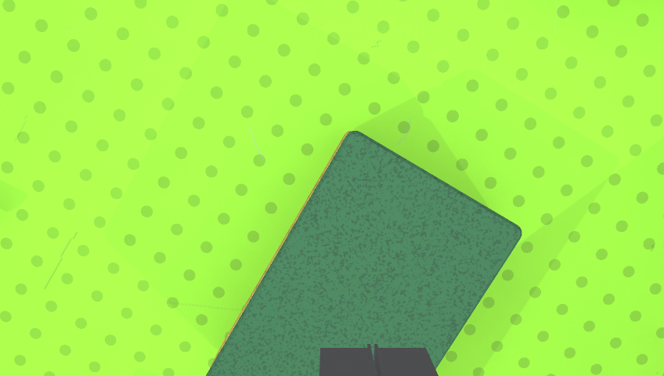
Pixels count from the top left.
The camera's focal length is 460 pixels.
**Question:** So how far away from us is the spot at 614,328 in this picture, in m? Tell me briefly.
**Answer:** The spot at 614,328 is at a depth of 0.184 m.

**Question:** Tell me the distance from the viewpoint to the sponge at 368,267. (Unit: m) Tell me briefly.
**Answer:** The depth of the sponge at 368,267 is 0.153 m.

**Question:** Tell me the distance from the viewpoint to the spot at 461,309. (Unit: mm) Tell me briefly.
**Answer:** In this image, the depth of the spot at 461,309 is roughly 155 mm.

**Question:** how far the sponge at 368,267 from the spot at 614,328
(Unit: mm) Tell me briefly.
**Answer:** Going straight from the sponge at 368,267 to the spot at 614,328 covers 108 mm.

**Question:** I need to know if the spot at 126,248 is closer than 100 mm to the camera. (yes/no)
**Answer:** no

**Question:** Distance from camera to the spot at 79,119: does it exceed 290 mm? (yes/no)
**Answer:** no

